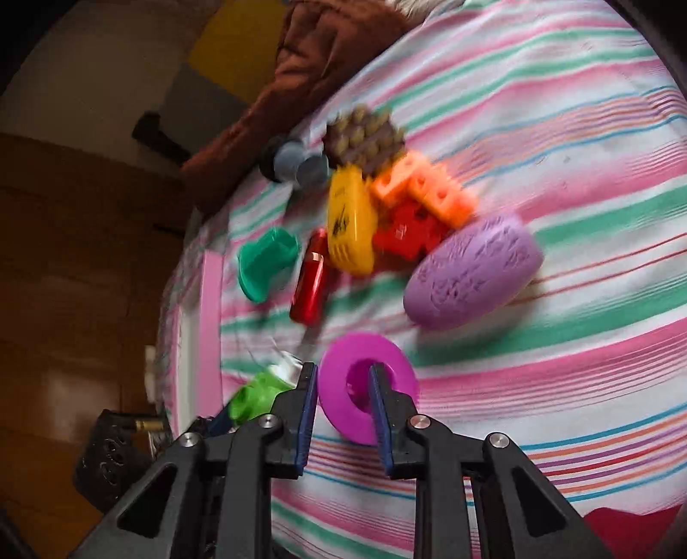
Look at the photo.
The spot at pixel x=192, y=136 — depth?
about 798 mm
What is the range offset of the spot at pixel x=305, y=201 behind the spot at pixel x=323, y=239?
about 62 mm
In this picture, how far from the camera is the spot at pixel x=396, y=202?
about 149 mm
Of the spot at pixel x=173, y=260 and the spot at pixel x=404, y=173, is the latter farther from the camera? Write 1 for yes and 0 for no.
0
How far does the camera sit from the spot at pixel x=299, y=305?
about 180 mm
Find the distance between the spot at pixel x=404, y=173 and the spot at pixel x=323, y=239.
about 74 mm
